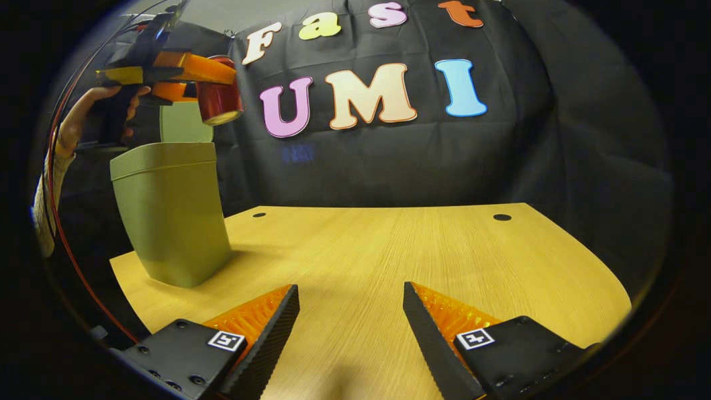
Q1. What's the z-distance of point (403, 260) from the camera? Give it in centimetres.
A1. Estimated at 39.5 cm.

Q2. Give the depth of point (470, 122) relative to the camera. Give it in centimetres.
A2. That's 67.9 cm.

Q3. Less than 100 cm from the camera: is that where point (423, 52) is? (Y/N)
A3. Y

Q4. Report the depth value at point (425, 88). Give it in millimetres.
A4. It's about 708 mm away.

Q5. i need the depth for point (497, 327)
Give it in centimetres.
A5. Estimated at 6.7 cm.

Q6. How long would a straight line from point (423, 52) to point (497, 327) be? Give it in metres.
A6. Somewhere around 0.983 m.

